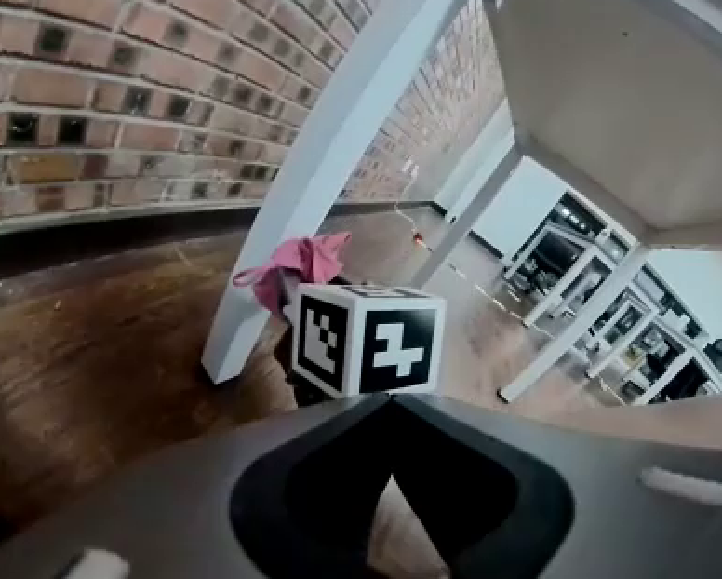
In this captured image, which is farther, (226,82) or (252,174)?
(252,174)

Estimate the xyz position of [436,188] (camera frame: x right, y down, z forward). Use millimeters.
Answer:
(927, -1240, 3245)

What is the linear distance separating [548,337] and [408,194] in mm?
1629

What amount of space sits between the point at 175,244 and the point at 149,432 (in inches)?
17.71

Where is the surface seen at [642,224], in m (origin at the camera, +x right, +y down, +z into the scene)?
(0.812, -0.168, 0.573)

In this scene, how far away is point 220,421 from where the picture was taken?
40.9 centimetres

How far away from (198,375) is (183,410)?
70 millimetres

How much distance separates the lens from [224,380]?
46.5cm

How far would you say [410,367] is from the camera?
175 millimetres

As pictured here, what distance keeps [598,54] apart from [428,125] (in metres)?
1.442

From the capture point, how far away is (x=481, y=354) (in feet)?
3.585

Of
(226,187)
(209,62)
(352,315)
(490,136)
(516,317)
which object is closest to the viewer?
(352,315)

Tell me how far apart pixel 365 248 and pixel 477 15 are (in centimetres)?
125.1

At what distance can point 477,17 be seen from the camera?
0.889 meters

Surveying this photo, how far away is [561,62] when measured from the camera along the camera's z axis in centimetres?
28.8

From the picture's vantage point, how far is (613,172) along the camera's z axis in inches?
19.36

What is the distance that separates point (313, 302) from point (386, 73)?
0.210 meters

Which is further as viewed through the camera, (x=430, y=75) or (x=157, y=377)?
(x=430, y=75)

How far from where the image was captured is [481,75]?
152.9cm

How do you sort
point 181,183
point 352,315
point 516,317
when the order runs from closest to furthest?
point 352,315
point 181,183
point 516,317

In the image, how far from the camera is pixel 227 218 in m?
0.735

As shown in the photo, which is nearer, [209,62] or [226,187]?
[209,62]

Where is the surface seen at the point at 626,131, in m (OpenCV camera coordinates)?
(0.459, -0.265, 0.319)
